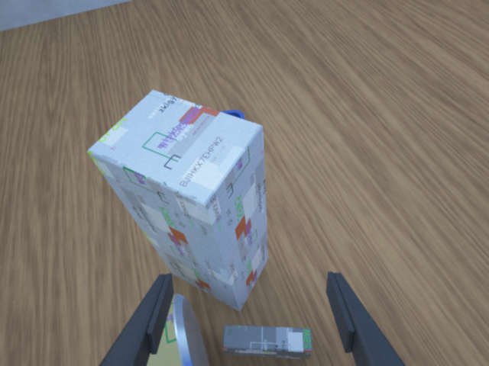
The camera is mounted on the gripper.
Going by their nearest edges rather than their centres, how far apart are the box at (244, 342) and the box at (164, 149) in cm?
~1.8 centimetres
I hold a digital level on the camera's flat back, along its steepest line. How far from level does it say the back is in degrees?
~37 deg
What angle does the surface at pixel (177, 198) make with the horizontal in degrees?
~90 deg
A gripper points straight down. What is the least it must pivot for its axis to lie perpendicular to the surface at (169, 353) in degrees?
~7 deg
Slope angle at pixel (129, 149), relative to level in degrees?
~0 deg
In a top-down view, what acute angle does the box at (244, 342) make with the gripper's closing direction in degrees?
~3 deg
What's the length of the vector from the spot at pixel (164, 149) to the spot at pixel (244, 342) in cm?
~16.0 centimetres
